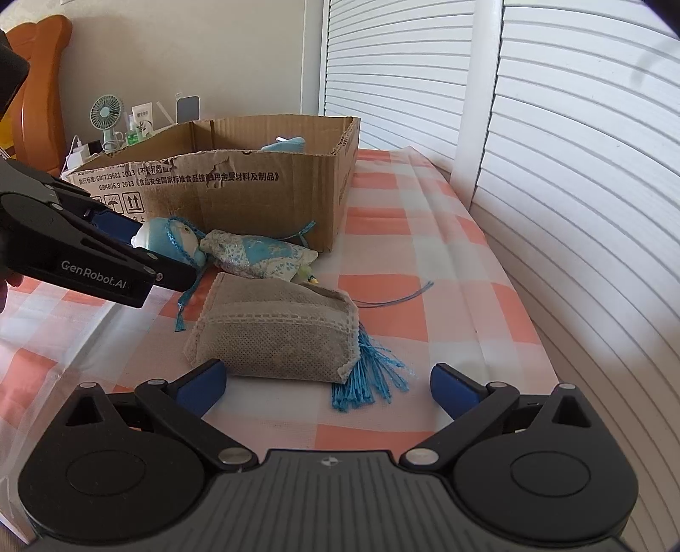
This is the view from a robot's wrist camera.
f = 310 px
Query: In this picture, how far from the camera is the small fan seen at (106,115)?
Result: about 60.5 cm
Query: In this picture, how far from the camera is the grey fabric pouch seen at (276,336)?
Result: about 14.7 cm
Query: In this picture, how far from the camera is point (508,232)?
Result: about 32.7 cm
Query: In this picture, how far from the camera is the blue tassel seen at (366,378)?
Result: about 14.7 cm
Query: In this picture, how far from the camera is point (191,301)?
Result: about 19.3 cm
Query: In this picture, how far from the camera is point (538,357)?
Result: about 15.5 cm
